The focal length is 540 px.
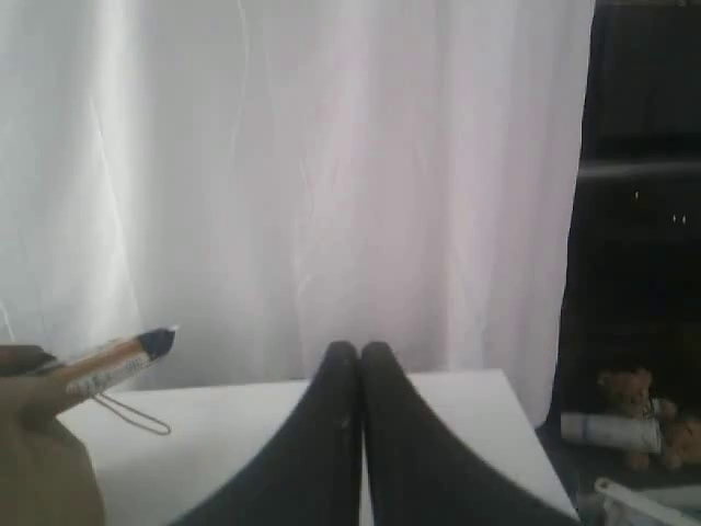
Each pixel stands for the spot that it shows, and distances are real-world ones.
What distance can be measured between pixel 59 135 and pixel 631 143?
1430 millimetres

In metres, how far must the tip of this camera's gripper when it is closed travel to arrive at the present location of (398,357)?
0.80

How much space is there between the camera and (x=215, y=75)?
713mm

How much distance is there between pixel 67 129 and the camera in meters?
0.74

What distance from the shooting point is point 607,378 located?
1.74 meters

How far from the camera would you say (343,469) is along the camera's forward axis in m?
0.07

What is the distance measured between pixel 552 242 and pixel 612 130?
2.876ft

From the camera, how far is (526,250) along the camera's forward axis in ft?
2.72

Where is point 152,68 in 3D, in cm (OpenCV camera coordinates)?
(-27.3, -24.4, 70.6)

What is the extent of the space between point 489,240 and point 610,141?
0.93 meters

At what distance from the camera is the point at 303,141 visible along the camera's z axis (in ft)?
2.46

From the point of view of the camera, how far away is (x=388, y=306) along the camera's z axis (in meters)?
0.86

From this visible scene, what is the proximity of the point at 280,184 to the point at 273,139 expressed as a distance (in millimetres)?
65

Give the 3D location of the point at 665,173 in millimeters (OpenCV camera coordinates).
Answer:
(821, -221, 1485)

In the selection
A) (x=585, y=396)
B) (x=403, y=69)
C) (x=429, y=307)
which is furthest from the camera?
(x=585, y=396)

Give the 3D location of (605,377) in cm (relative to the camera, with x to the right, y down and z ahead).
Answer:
(77.2, 38.8, 174.6)

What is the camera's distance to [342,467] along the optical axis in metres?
0.07

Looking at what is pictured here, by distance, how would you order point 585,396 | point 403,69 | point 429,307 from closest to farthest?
1. point 403,69
2. point 429,307
3. point 585,396

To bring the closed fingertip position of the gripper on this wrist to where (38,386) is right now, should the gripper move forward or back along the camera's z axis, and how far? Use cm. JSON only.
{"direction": "forward", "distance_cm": 37.9}

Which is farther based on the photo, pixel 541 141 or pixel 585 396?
pixel 585 396

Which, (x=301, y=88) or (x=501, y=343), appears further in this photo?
(x=501, y=343)

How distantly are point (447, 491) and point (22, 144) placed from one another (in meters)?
0.85

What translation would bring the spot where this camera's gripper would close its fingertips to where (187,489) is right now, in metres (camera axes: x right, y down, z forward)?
(-0.205, 0.240, 0.520)

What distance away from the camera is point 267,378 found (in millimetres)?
903

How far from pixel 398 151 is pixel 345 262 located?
0.19 meters

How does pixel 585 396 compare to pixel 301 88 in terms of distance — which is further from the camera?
pixel 585 396

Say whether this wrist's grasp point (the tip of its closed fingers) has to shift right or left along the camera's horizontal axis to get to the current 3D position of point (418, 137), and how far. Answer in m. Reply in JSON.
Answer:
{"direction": "right", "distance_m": 0.080}
